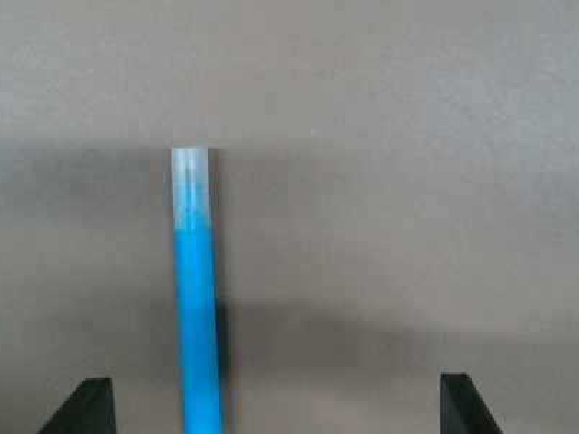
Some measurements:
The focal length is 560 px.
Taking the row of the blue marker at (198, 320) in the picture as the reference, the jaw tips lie below it.
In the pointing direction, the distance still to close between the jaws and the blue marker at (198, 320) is 6.5 cm.
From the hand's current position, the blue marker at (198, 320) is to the left.
